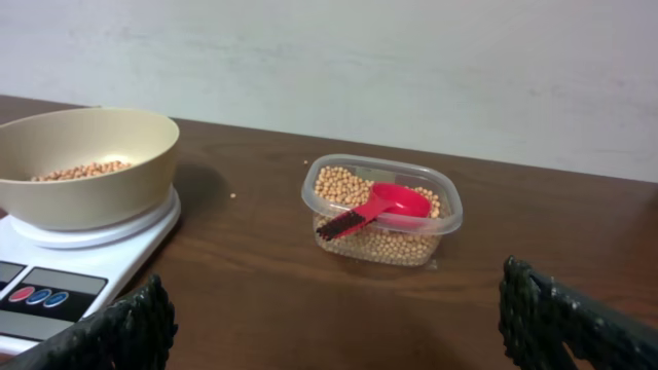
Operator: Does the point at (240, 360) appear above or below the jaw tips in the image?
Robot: Below
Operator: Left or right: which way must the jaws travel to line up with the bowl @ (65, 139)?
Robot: Left
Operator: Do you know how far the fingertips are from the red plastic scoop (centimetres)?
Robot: 23 cm
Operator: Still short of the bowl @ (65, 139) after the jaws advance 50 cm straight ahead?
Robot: No
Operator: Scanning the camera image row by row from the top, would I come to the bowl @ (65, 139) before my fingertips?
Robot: Yes
